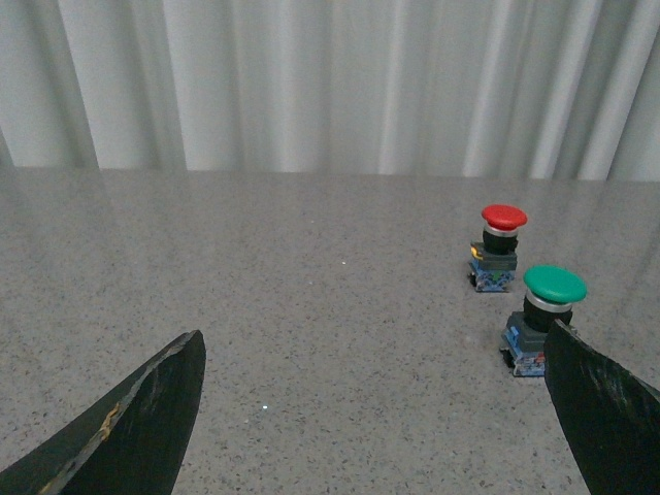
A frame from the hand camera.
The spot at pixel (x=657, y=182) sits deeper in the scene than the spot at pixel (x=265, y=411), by 41 centimetres.
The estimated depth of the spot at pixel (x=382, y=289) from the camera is 39 centimetres.
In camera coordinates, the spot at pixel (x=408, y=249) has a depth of 46 centimetres.
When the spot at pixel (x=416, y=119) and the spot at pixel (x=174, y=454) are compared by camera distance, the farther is the spot at pixel (x=416, y=119).
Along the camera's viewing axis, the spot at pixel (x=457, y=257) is 45 centimetres out.
